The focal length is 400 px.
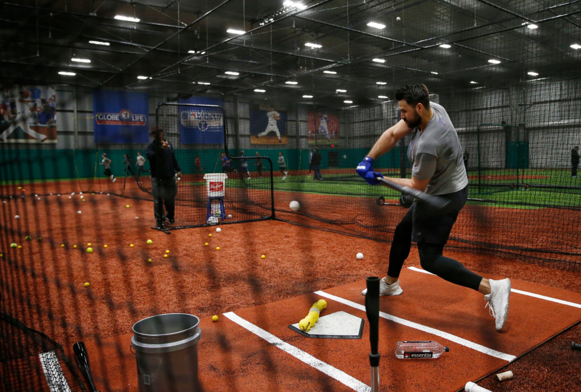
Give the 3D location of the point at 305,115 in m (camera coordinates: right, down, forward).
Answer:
(0.85, -4.61, 23.08)

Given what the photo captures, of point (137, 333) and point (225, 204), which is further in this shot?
point (225, 204)

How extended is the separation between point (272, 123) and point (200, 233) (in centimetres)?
1480

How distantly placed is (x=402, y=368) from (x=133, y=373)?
1.70m

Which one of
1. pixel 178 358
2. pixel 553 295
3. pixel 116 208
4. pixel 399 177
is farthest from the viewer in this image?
pixel 399 177

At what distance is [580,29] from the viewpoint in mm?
17844

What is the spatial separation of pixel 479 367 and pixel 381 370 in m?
0.60

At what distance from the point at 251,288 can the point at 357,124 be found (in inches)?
489

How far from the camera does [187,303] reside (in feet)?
12.5

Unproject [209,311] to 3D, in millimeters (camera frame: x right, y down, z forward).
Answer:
(-727, 1038, 3596)

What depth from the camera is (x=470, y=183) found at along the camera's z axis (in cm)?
1533

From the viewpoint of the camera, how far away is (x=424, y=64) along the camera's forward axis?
22812mm

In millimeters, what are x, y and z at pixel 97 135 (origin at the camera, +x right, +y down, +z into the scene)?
(-5085, -1604, 10586)

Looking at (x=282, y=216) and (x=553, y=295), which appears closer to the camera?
(x=553, y=295)

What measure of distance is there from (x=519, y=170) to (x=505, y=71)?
6.48m

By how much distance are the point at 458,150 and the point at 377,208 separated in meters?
7.53

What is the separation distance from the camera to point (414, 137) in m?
3.11

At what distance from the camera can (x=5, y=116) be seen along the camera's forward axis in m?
3.39

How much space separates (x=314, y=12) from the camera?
15148mm

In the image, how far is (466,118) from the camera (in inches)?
632

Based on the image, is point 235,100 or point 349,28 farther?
point 235,100

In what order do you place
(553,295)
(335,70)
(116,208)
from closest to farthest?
(553,295)
(116,208)
(335,70)

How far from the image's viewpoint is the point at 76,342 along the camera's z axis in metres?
2.92
